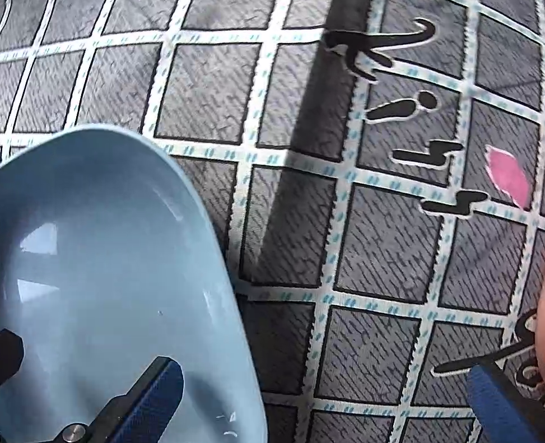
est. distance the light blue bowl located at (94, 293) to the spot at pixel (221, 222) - 6.2 centimeters.
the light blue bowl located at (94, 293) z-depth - 12.7 centimeters.
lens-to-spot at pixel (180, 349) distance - 12.2 centimeters.
